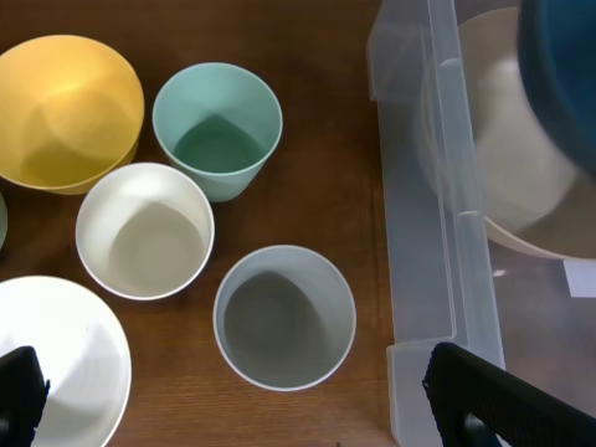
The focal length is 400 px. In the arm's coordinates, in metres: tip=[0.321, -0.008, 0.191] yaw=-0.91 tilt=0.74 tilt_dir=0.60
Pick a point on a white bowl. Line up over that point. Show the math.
White bowl: at (37, 312)
Where the gripper would land: (225, 354)
Error right in the image ≈ -0.125 m
Error up in the image ≈ 0.024 m
Image right, in the arm's axes = (cos(yaw), sin(yaw)) = (cos(-0.91), sin(-0.91)) = (0.614, -0.790)
Image up, in the arm's axes = (-sin(yaw), cos(yaw)) = (0.790, 0.614)
Move = error right * image right + error up * image up = -0.125 * (0.614, -0.790) + 0.024 * (0.790, 0.614) = (-0.058, 0.113) m
Goal = tip + move = (0.321, -0.008) + (-0.058, 0.113) = (0.263, 0.105) m
Length of the move = sqrt((-0.058)^2 + 0.113^2) = 0.127 m
Lined up before the move (within 0.02 m)? 0.127 >= 0.02, so no
